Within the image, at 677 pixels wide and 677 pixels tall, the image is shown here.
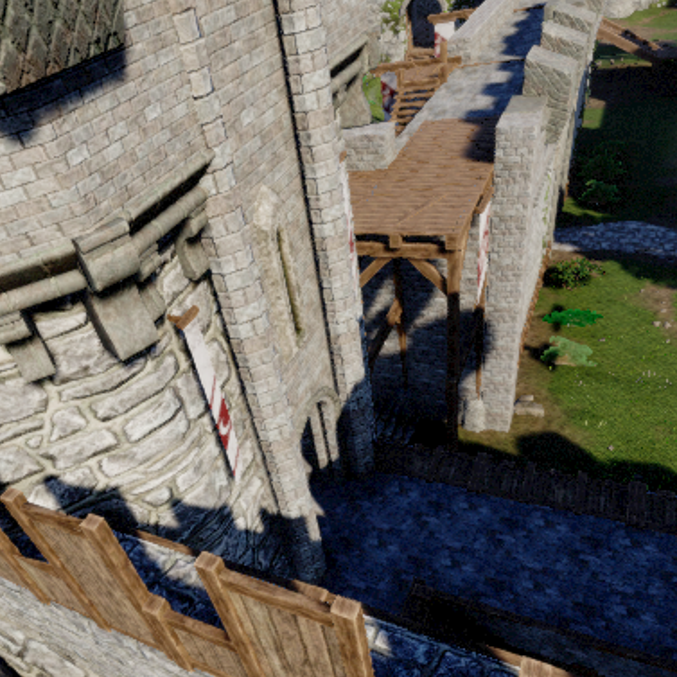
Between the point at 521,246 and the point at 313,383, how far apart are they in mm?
9631

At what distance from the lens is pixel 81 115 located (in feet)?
15.5

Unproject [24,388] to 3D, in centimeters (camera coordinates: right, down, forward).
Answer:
(-337, 54, 577)

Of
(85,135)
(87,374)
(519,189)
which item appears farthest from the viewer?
(519,189)

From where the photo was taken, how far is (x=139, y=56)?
530 cm

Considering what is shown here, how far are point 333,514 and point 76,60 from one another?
1037 centimetres

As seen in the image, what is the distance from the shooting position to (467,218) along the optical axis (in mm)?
14716

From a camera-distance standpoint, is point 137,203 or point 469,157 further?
point 469,157

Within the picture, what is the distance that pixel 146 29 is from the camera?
17.6 ft

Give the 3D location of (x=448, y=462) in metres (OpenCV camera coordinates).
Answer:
(2.48, 2.93, 13.48)

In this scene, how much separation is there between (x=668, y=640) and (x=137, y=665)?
8681mm

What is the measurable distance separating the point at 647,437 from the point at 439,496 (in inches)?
469

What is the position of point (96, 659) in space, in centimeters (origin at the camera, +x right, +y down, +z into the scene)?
(-325, 432, 693)

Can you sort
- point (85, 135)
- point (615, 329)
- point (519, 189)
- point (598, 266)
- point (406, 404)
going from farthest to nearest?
1. point (598, 266)
2. point (615, 329)
3. point (406, 404)
4. point (519, 189)
5. point (85, 135)

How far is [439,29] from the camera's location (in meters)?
34.8

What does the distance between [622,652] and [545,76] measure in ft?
47.8

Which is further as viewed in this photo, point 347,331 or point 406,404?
point 406,404

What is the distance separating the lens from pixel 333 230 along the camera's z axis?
32.4 feet

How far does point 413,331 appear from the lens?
20.9 m

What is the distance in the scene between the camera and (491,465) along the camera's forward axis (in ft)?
43.5

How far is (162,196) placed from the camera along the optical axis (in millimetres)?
5656

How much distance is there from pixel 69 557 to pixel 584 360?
23.3 metres

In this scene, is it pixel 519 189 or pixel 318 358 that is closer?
pixel 318 358
